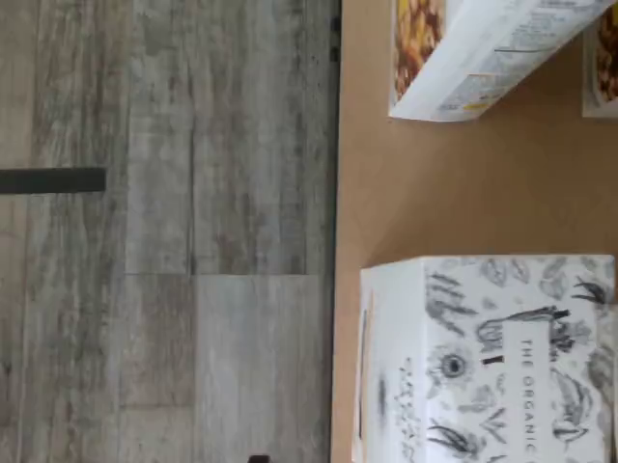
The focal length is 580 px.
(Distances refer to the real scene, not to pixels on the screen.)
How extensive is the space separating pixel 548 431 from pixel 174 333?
307 millimetres

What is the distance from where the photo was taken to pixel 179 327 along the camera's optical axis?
432 millimetres

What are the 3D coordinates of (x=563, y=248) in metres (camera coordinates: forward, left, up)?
(0.377, -0.158, -0.004)

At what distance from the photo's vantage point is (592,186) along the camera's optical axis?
0.380m

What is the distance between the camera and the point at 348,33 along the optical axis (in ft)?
1.252

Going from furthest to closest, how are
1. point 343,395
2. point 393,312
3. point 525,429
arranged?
point 343,395, point 393,312, point 525,429

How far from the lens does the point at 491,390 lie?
18.3 centimetres

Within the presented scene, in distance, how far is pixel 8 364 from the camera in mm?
423

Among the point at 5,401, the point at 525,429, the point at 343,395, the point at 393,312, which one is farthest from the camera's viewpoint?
the point at 5,401

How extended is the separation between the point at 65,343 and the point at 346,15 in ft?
0.996

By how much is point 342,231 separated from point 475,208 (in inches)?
3.43

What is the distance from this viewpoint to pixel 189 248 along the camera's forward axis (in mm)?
436

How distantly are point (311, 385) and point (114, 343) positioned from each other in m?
0.148

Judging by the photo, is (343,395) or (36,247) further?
(36,247)

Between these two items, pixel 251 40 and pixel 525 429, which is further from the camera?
pixel 251 40

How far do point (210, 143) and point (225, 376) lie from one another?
0.176m

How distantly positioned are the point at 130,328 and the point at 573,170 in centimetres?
32.6

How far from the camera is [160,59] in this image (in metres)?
0.447

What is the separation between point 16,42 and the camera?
0.443 metres

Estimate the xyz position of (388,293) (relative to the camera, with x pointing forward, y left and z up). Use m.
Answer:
(0.255, -0.031, -0.023)

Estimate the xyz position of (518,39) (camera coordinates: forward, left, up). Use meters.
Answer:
(0.245, -0.084, 0.085)

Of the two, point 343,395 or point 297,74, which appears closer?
point 343,395

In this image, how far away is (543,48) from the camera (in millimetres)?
258
